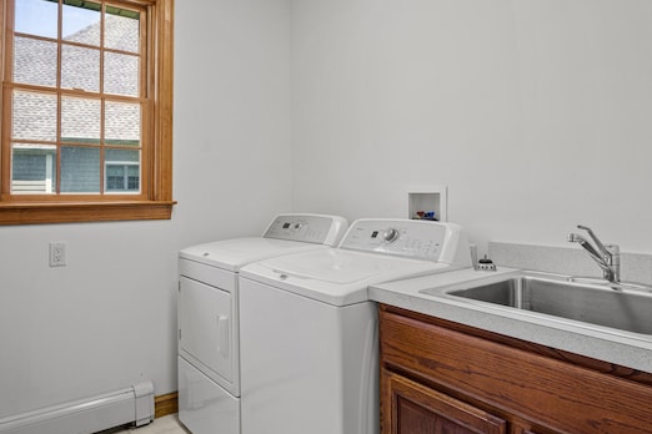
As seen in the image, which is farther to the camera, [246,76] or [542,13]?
[246,76]

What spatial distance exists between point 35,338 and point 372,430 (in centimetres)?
173

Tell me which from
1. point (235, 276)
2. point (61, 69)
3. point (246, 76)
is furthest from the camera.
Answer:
point (246, 76)

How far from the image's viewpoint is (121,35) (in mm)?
2534

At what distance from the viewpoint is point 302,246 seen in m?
2.32

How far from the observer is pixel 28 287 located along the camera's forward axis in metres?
2.22

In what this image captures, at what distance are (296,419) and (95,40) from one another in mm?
2186

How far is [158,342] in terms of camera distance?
8.39 feet

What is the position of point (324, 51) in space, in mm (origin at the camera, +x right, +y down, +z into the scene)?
(-11, -1001, 2715)

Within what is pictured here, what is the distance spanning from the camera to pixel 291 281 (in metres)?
1.58

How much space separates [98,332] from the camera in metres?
2.39

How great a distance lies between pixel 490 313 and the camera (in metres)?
1.09

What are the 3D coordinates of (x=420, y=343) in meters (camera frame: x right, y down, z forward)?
(0.27, 0.36, 1.29)

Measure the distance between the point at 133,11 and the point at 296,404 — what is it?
7.49 feet

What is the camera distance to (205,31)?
105 inches

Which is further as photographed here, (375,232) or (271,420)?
(375,232)

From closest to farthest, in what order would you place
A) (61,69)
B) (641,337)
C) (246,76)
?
(641,337), (61,69), (246,76)

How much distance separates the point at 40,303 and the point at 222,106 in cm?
141

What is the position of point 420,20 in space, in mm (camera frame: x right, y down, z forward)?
(444, -926, 2095)

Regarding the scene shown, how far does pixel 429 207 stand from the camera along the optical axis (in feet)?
6.96

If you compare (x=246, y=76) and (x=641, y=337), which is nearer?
(x=641, y=337)

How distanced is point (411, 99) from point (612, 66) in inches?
35.1

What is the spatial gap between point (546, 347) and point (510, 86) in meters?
1.11
